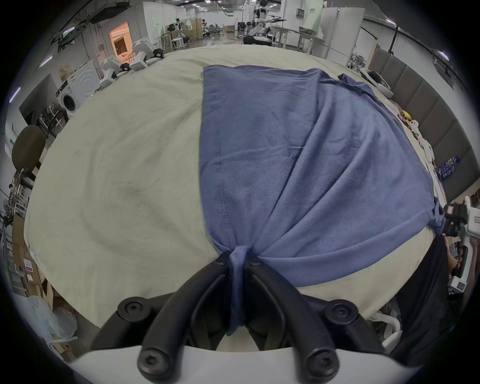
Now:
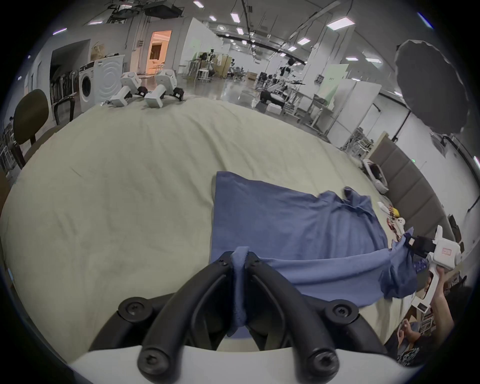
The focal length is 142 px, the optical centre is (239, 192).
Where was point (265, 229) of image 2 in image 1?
[252, 81]
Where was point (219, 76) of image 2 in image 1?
[196, 39]
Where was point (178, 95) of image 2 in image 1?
[159, 55]
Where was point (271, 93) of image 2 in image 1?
[253, 36]
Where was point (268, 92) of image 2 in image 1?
[251, 36]
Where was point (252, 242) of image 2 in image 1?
[241, 86]
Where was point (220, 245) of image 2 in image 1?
[212, 91]
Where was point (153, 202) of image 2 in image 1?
[154, 94]
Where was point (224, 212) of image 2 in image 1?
[213, 79]
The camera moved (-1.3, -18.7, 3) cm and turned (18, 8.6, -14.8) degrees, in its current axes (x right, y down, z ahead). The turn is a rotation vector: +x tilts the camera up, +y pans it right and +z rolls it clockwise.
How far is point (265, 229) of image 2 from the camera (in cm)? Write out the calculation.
In image 1: (252, 81)
Lens distortion: too large to triangulate
Depth ~ 23.8 cm
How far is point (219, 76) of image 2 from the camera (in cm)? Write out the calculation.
In image 1: (196, 39)
Lens distortion: too large to triangulate
Depth ~ 531.6 cm
